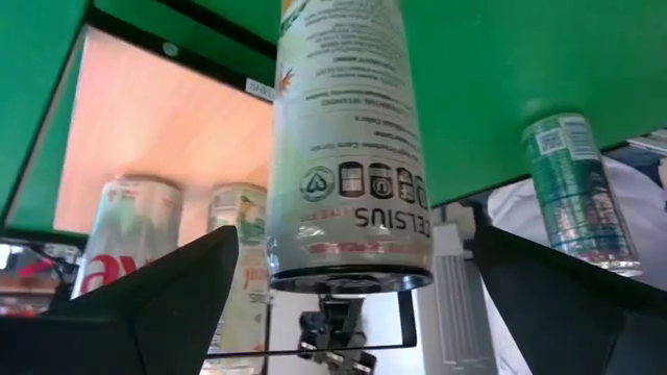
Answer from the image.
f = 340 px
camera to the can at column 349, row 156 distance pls Approx. 10.4 cm
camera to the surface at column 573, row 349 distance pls Approx. 7.0 cm
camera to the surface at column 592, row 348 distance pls Approx. 6.6 cm
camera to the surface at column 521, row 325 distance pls Approx. 8.6 cm
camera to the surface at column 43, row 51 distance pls Approx. 21.7 cm
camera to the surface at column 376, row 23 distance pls Approx. 12.9 cm
